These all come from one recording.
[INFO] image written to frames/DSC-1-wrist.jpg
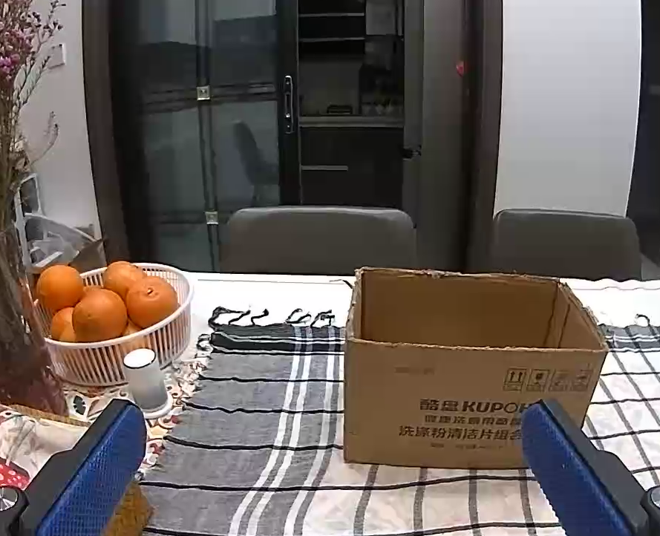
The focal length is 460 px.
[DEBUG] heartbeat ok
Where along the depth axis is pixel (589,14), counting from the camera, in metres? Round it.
About 1.3m.
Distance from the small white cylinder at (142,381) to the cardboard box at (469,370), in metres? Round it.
About 0.3m.
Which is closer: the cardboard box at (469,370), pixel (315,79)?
The cardboard box at (469,370).
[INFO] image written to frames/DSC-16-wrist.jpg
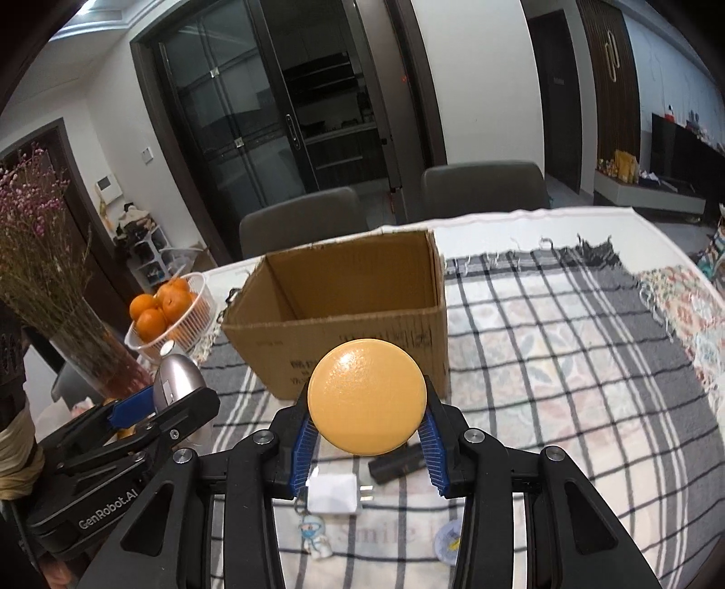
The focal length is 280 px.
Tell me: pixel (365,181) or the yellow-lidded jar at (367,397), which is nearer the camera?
The yellow-lidded jar at (367,397).
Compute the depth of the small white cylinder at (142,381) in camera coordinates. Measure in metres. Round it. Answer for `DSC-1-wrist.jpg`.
About 0.5m.
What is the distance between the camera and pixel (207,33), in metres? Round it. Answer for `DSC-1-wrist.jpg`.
About 1.5m.
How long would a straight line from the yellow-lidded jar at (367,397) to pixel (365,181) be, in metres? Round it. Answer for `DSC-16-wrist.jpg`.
About 3.5m.
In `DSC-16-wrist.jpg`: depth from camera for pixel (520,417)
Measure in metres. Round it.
About 0.3m.
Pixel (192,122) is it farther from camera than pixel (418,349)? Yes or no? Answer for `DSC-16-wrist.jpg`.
Yes.
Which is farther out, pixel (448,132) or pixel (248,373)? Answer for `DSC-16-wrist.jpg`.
Pixel (448,132).
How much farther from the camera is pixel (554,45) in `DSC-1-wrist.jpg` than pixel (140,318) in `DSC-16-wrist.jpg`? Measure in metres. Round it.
0.9m.
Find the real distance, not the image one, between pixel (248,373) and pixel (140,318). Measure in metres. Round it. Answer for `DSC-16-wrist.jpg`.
About 0.3m.
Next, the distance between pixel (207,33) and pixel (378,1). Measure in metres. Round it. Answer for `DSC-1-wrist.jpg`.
About 2.2m.
